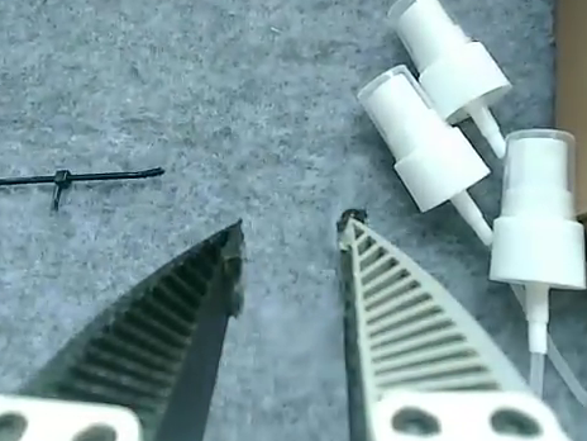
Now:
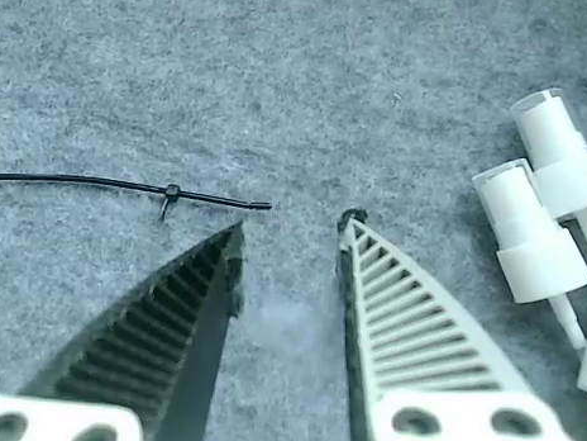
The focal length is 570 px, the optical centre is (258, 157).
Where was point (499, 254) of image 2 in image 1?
[396, 166]
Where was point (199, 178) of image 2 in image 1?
[88, 157]
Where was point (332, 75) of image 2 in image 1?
[206, 22]
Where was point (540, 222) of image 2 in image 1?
[429, 124]
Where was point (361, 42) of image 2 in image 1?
out of view
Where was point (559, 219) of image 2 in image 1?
[450, 119]
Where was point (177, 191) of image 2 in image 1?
[68, 176]
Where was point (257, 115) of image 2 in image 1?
[137, 81]
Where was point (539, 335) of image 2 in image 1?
[453, 239]
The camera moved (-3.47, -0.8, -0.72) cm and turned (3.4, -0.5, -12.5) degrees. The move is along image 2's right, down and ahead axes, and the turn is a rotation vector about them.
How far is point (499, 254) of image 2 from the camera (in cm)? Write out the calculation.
In image 1: (396, 166)
Lens distortion: small
Without the rotation = (396, 166) rotated by (-3.4, 0.5, 12.5) degrees = (393, 230)
Shift in x = 393 - 499 = -106 px
Pixels from centre = 393 - 258 = 135 px
Depth = (focal length * move right - pixels from centre * move ahead) / shift = (570 * (-3.47) - 135 * (-0.72)) / (-106) = (-1977.9 - (-97.2)) / (-106) = -1880.7 / (-106) = 17.7 cm
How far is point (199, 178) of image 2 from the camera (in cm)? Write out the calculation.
In image 1: (88, 157)
Lens distortion: small
Without the rotation = (88, 157) rotated by (-3.4, 0.5, 12.5) degrees = (94, 154)
Shift in x = 94 - 199 = -105 px
Pixels from centre = 94 - 258 = -164 px
Depth = (focal length * move right - pixels from centre * move ahead) / shift = (570 * (-3.47) - (-164) * (-0.72)) / (-105) = (-1977.9 - 118.08) / (-105) = -2095.98 / (-105) = 20.0 cm
